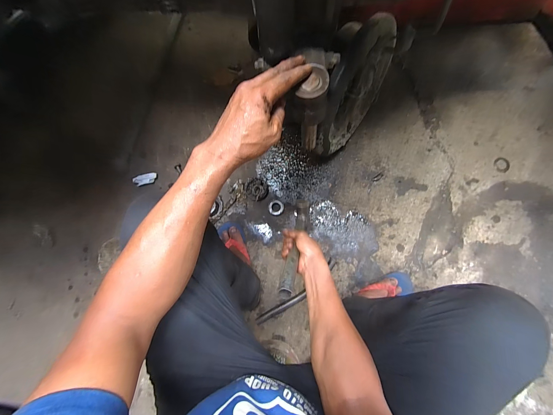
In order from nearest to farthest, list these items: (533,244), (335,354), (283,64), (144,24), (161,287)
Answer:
1. (161,287)
2. (283,64)
3. (335,354)
4. (533,244)
5. (144,24)

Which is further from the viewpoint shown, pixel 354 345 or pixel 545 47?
pixel 545 47

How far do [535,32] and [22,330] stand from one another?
74.64 inches

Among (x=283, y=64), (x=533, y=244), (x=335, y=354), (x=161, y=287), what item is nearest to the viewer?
(x=161, y=287)

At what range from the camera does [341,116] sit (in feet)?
2.355

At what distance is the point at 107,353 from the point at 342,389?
30.8 centimetres

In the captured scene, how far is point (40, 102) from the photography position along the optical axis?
2.746 ft

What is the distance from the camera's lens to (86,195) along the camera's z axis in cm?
81.0

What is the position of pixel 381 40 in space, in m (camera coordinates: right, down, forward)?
(0.224, -0.353, 0.527)

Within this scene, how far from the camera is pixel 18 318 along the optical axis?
2.546 feet

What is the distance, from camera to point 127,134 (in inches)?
32.39

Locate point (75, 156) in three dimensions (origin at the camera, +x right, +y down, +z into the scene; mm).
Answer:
(-654, -166, 809)

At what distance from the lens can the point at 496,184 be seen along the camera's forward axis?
766mm

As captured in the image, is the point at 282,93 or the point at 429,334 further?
the point at 429,334

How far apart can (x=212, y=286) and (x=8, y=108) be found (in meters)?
1.210

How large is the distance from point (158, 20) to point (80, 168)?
565mm

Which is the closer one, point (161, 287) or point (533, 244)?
point (161, 287)

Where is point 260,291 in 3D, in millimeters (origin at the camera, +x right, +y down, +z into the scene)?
(-48, 261, 771)

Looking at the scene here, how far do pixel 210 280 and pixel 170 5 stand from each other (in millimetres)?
515

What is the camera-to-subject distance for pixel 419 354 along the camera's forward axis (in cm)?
34.5

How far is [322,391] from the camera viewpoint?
1.240ft

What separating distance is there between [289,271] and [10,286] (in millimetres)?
949

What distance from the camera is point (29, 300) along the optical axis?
0.785 m
